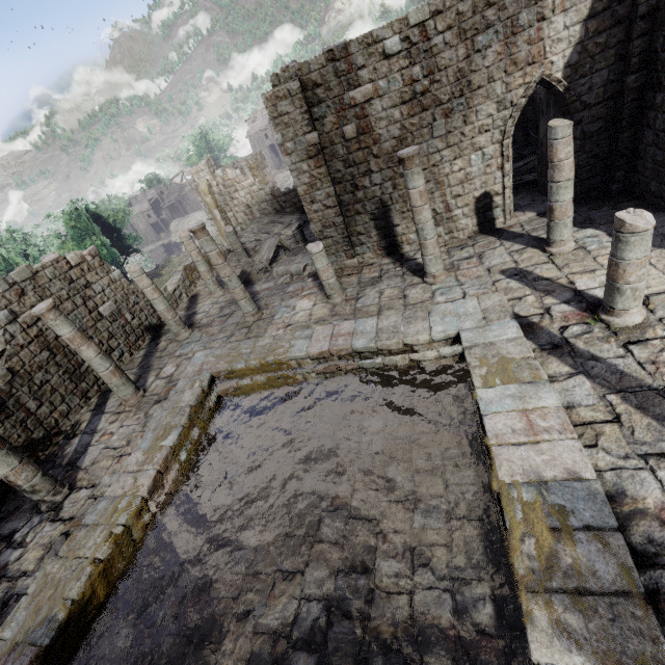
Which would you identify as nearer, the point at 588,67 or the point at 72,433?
the point at 588,67

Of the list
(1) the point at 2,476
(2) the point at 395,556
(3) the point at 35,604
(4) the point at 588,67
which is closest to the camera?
(2) the point at 395,556

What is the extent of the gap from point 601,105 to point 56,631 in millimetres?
17666

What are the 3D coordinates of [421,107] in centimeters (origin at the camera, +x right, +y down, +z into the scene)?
(278, -705, 1041)

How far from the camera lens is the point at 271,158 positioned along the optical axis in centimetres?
6581

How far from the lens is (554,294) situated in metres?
8.22

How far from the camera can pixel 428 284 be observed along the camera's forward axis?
1073 cm

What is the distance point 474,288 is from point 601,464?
5722 mm

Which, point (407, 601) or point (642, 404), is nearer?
point (407, 601)

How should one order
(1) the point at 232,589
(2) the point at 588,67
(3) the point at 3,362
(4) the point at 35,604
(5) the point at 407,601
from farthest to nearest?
(3) the point at 3,362 > (2) the point at 588,67 > (4) the point at 35,604 > (1) the point at 232,589 > (5) the point at 407,601

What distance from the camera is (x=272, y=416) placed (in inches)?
344

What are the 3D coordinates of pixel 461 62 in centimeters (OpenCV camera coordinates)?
(375, -782, 965)

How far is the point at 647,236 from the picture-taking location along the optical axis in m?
5.74

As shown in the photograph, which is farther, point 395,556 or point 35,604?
point 35,604

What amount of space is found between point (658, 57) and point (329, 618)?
14220mm

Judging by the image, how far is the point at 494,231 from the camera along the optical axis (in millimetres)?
12062

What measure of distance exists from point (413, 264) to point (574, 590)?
1009 centimetres

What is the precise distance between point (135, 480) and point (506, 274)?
36.5ft

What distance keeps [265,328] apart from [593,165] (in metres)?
12.0

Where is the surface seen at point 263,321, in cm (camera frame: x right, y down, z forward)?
(-262, -41, 1262)

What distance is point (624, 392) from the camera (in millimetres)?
5664

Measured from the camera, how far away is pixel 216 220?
74.9 feet

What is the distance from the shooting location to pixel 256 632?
504 centimetres
